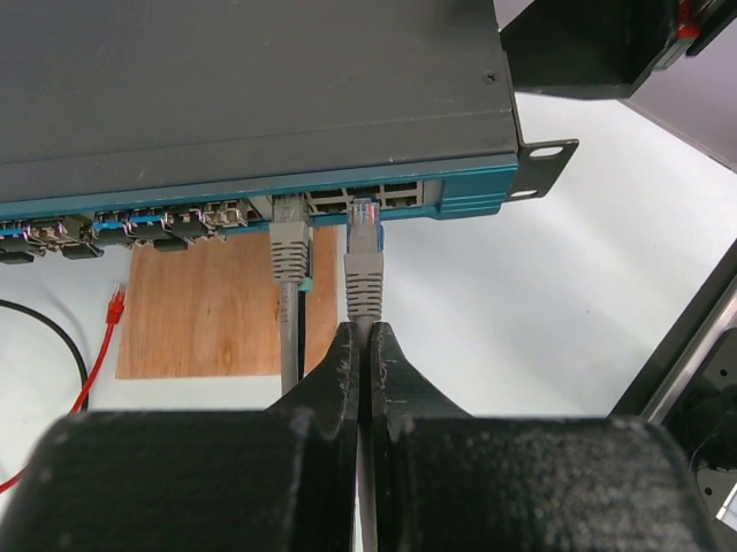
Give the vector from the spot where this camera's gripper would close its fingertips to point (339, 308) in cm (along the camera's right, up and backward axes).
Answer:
(-3.2, -1.2, -30.8)

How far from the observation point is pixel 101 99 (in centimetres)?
17.2

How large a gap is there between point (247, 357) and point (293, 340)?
0.300 meters

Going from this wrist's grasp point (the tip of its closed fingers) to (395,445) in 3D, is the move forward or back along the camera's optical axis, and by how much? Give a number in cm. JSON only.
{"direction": "back", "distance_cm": 10.6}

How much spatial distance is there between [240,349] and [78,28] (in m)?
0.316

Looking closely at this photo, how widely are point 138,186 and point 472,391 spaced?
0.357 metres

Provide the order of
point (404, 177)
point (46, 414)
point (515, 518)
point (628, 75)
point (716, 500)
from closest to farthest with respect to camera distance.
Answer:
point (515, 518)
point (404, 177)
point (628, 75)
point (716, 500)
point (46, 414)

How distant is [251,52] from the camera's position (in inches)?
6.81

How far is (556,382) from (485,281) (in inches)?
4.71

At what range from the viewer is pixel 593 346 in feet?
1.447

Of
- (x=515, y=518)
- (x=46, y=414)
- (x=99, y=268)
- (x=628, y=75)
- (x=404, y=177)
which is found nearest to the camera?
(x=515, y=518)

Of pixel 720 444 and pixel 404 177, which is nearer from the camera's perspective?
pixel 404 177

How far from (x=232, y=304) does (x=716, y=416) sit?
0.437 m

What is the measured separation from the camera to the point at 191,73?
0.566ft

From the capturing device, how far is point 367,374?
9.9 cm

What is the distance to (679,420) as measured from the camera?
40.3cm

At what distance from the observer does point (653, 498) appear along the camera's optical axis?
0.031 m

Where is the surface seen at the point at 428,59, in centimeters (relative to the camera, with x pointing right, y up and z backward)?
(2.1, 8.2, -16.6)

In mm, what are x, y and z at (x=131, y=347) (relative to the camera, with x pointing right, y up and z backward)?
(-243, -69, -452)

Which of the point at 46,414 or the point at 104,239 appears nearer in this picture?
the point at 104,239

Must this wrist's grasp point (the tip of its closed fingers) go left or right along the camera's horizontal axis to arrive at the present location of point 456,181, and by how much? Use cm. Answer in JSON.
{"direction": "right", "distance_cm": 3.2}

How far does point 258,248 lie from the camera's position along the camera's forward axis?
1.562 feet

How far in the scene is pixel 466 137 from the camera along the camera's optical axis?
156 mm

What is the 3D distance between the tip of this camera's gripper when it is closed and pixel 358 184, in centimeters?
5.2

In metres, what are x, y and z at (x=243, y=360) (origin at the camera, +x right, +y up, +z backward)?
(-0.127, -0.080, -0.444)

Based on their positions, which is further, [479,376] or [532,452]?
[479,376]

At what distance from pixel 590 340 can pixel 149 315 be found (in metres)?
0.446
